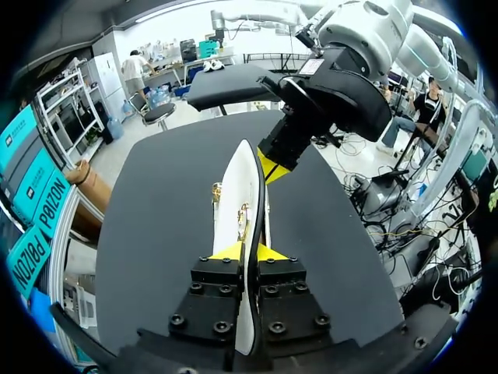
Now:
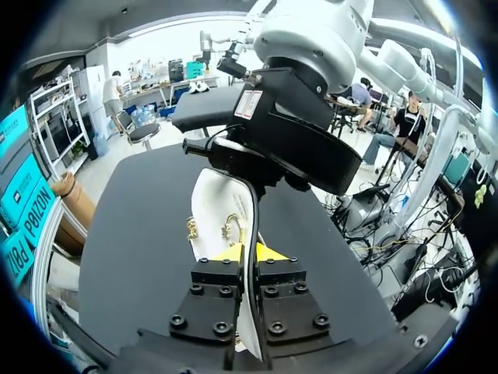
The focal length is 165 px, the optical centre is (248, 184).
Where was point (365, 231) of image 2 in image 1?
[382, 215]
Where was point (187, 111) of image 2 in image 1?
[203, 90]
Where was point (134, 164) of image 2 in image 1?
[149, 145]
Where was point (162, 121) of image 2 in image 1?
[177, 101]
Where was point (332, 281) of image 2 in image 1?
[348, 269]
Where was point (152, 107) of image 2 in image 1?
[166, 87]
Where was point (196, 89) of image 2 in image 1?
[211, 67]
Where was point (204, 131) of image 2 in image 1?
[221, 109]
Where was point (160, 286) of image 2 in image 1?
[177, 269]
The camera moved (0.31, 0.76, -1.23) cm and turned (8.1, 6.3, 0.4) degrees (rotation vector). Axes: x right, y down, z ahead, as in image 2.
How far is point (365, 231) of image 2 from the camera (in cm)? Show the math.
Same point in image 1: (382, 215)
Lens distortion: too large to triangulate
Depth by eye ~ 99.6 cm
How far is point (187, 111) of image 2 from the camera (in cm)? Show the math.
Same point in image 1: (203, 90)
Lens distortion: too large to triangulate
Depth by eye ~ 102.1 cm
